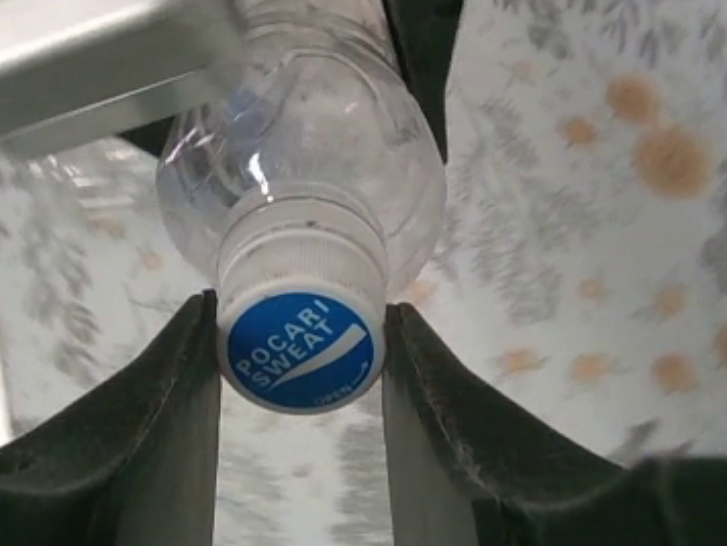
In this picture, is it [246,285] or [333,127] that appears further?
[333,127]

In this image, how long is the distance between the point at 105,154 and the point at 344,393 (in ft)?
1.27

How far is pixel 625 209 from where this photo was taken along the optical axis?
1.452ft

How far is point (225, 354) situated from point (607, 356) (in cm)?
32.3

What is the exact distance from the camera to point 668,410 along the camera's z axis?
0.41 meters

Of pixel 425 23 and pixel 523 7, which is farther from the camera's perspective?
pixel 523 7

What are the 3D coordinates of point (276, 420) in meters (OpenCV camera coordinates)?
(-0.010, 0.016, 0.090)

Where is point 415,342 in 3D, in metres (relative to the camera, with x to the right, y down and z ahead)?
(0.008, 0.011, 0.127)

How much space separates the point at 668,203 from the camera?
44.4 cm

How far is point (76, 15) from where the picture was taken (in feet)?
0.30

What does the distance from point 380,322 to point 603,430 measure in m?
0.31

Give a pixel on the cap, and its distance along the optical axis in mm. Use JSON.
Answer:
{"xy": [301, 350], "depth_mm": 116}

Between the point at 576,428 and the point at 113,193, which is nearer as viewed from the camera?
the point at 576,428

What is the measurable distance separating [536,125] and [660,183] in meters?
0.07

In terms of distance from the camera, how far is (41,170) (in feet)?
1.46

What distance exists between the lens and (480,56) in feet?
1.53

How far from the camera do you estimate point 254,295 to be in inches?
5.18

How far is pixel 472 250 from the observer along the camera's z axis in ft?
1.43
